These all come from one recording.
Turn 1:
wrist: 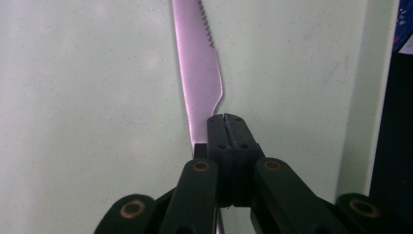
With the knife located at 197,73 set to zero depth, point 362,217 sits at -64 mm.
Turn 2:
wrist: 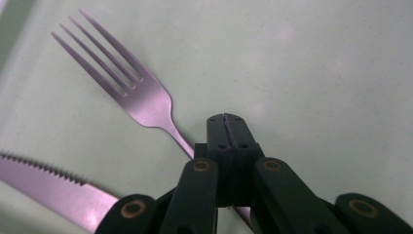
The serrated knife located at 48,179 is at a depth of 112 mm.
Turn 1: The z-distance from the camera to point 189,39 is 117 mm.
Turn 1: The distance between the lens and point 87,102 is 117 mm.
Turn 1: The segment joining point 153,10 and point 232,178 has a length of 101 mm.
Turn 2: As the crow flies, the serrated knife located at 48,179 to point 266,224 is 113 mm.
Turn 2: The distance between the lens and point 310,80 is 113 mm.
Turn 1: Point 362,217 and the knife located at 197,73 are 92 mm apart.
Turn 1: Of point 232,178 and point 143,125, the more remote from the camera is point 143,125.
